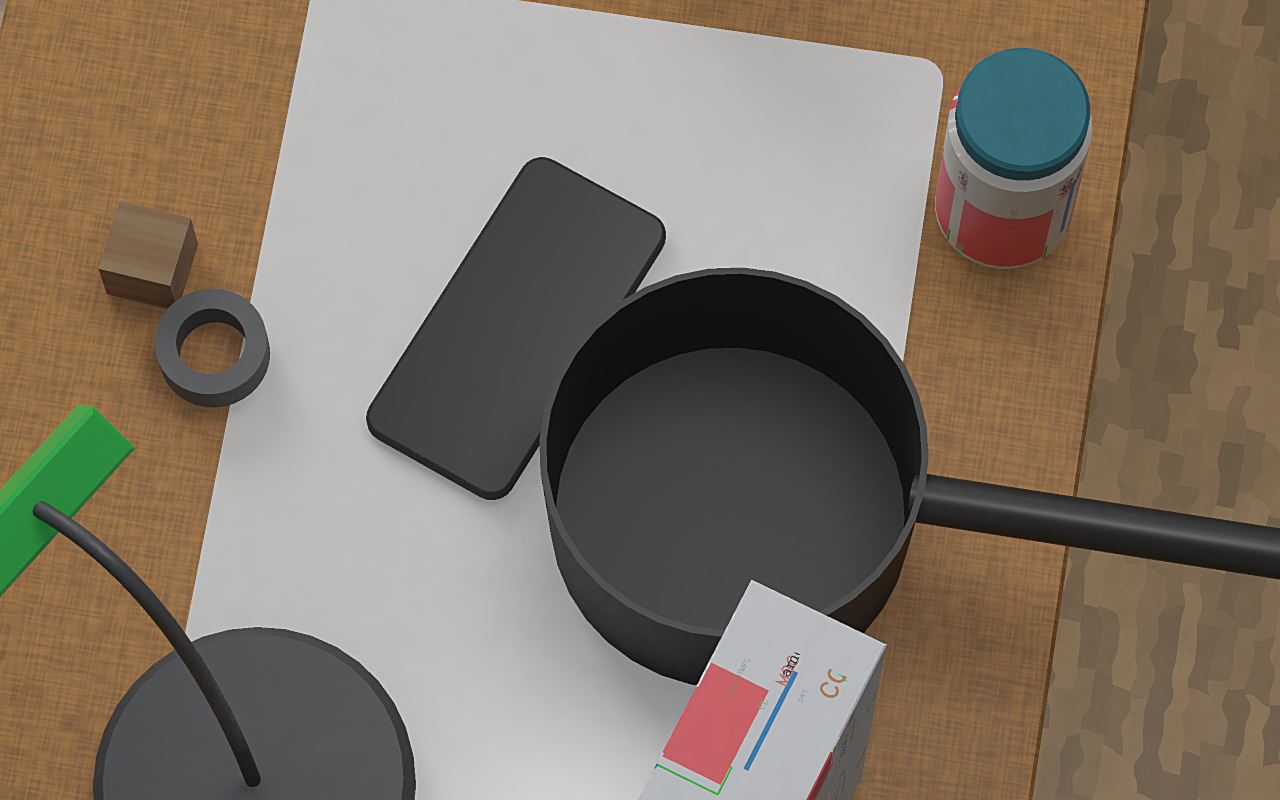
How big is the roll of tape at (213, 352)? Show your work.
Physical size: about 5.5 cm
Edge pixels: (196, 291), (228, 404)
Apparent size = sqrt((228 - 196)^2 + (404 - 291)^2) = 117 px
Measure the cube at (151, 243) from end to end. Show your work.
Physical size: about 4.4 cm
Edge pixels: (137, 301), (159, 211)
Apparent size = sqrt((159 - 137)^2 + (301 - 211)^2) = 93 px
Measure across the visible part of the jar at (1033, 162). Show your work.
Physical size: about 6.3 cm
Edge pixels: (944, 144), (1082, 172)
Apparent size = sqrt((1082 - 944)^2 + (172 - 144)^2) = 141 px
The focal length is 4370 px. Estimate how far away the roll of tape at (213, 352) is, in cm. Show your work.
Distance = focal length * physical size / apparent size = 4370 * 5.5 / 117 = 205.4 cm
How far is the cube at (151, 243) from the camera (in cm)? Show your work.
Distance = focal length * physical size / apparent size = 4370 * 4.4 / 93 = 206.8 cm
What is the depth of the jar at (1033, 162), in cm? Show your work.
Distance = focal length * physical size / apparent size = 4370 * 6.3 / 141 = 195.3 cm
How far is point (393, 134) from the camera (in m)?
2.06
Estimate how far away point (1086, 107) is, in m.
1.93
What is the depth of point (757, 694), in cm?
174.3
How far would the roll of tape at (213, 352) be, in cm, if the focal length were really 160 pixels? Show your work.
Distance = focal length * physical size / apparent size = 160 * 5.5 / 117 = 7.5 cm
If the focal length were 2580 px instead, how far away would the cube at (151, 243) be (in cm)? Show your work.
Distance = focal length * physical size / apparent size = 2580 * 4.4 / 93 = 122.1 cm
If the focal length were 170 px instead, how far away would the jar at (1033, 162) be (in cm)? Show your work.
Distance = focal length * physical size / apparent size = 170 * 6.3 / 141 = 7.6 cm
